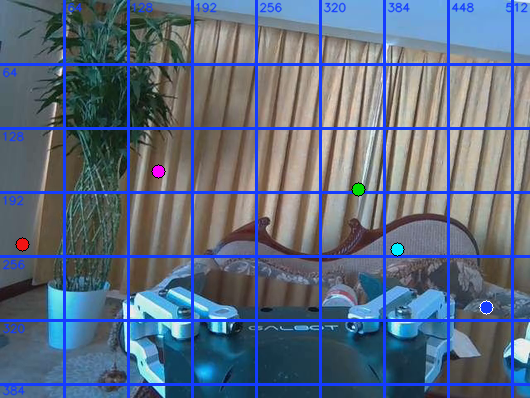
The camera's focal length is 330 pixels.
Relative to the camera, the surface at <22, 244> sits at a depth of 2.49 m.
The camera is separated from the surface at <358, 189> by 2.58 m.
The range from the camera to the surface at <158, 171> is 2.62 m.
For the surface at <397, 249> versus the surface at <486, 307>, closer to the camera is the surface at <486, 307>.
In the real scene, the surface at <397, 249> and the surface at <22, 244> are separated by 2.72 m, point to point.
